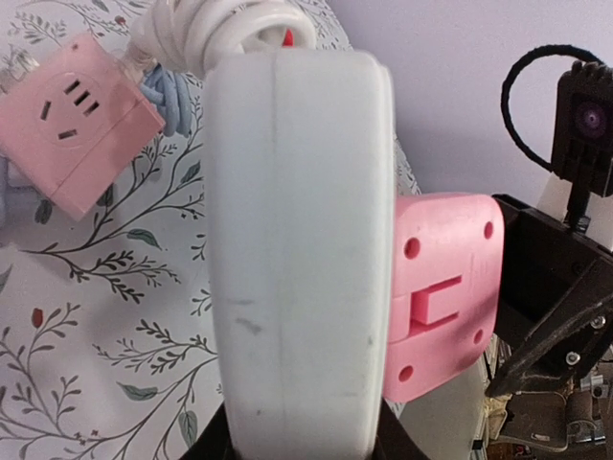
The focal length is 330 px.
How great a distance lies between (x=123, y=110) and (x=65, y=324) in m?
0.13

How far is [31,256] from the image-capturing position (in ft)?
0.48

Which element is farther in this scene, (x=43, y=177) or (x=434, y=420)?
(x=434, y=420)

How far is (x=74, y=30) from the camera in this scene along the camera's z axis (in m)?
0.19

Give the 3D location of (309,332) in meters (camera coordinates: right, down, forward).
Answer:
(0.001, 0.018, 0.053)

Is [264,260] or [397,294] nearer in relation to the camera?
[264,260]

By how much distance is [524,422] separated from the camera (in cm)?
113.8

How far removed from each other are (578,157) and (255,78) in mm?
141

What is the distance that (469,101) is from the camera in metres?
0.60

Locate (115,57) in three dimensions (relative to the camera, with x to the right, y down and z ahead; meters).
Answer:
(-0.158, -0.141, 0.219)

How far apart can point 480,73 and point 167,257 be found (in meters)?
0.68

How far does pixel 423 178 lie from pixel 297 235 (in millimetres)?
725

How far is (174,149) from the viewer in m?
0.25

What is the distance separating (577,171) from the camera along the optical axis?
10.8 centimetres

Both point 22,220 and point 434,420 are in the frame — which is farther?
point 434,420

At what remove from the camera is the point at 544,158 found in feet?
1.79

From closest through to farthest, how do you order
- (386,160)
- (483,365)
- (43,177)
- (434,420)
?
(386,160) < (43,177) < (434,420) < (483,365)

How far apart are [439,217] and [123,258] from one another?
19.2 cm

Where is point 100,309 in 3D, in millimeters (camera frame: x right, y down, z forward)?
(-126, 52, 172)

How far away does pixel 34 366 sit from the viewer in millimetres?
129

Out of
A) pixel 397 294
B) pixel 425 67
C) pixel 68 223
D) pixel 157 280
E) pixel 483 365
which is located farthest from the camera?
pixel 483 365

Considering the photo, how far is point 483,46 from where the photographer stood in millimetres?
543
